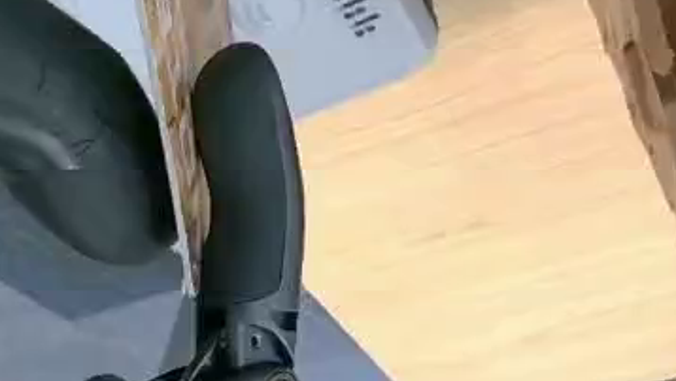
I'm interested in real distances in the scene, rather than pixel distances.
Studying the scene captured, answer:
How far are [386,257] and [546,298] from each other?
0.117m

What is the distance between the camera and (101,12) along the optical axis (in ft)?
0.699

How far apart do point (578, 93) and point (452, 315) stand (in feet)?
0.625

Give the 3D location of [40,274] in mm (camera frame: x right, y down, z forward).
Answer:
(-666, 187, 1751)

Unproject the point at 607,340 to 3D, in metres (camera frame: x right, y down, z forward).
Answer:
(0.167, 0.096, 0.540)

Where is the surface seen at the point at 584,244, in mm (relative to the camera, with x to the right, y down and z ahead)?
(119, 27, 424)

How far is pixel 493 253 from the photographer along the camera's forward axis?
42.0cm

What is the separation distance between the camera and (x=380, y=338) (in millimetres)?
492

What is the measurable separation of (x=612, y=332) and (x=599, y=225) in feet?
0.478

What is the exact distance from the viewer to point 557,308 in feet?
1.604

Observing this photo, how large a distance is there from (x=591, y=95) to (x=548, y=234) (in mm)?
105

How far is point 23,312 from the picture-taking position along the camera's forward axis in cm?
188.3

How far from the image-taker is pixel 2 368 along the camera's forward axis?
6.995 ft

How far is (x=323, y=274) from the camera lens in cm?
41.3

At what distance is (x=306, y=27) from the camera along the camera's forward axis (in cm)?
23.0

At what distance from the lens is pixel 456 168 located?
350 millimetres
